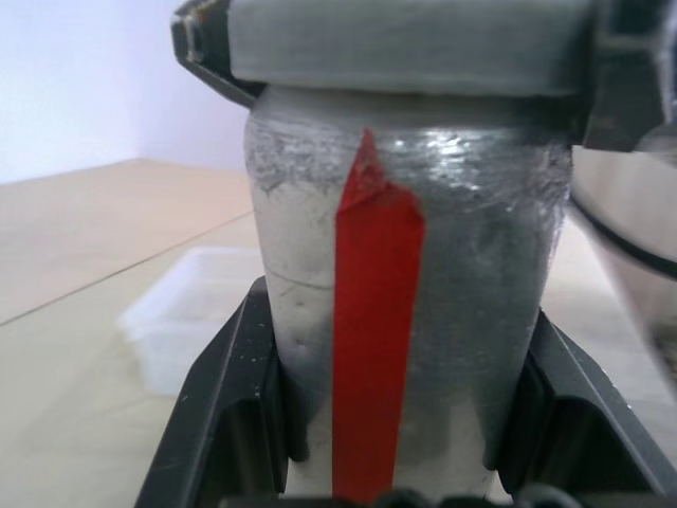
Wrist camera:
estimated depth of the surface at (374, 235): 0.060 m.
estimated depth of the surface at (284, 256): 0.061 m.
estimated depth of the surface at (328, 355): 0.060 m.
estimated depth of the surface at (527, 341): 0.063 m.
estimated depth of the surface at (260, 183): 0.063 m.
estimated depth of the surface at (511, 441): 0.068 m.
